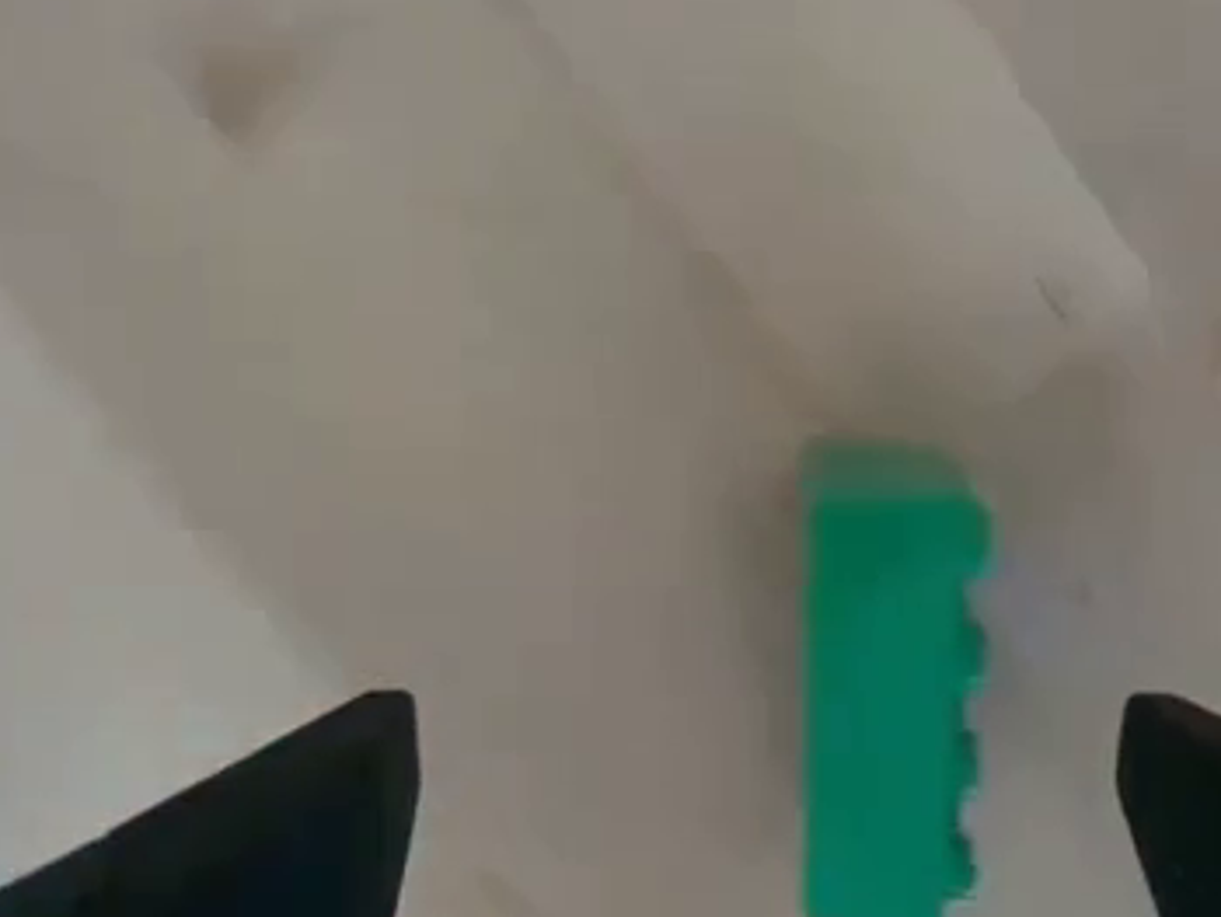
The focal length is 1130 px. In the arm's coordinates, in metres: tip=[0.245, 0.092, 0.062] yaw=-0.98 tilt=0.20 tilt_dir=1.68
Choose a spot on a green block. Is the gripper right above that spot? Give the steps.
Green block: at (894, 692)
Spot straight below the gripper: (811, 609)
Offset right in the image ≈ 0.011 m
Offset up in the image ≈ -0.010 m
Image right, in the arm's axes = (cos(yaw), sin(yaw)) = (cos(-0.98), sin(-0.98)) = (0.557, -0.830)
Image up, in the arm's axes = (-sin(yaw), cos(yaw)) = (0.830, 0.557)
Move = offset right × image right + offset up × image up = 0.011 × (0.557, -0.830) + (-0.010) × (0.830, 0.557) = (-0.002, -0.015) m
Goal = tip + move = (0.245, 0.092) + (-0.002, -0.015) = (0.243, 0.077) m
Distance to move = √((-0.002)² + (-0.015)²) = 0.015 m
Lined up (within 0.02 m)? 0.015 < 0.02, so yes
